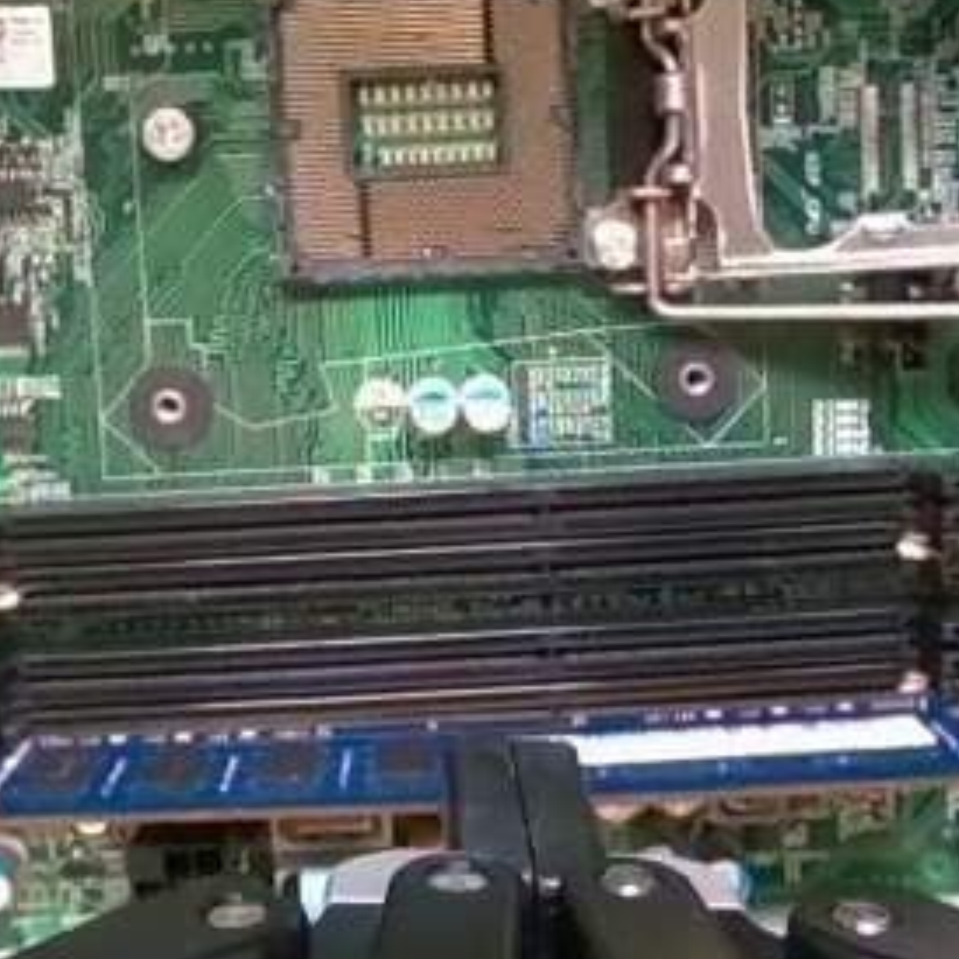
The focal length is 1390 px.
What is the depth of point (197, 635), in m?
0.196
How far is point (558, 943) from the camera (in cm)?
12.0
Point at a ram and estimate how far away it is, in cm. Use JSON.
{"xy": [201, 782], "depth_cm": 18.5}
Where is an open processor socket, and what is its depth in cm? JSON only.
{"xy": [432, 117], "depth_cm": 19.3}
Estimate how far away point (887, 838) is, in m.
0.207
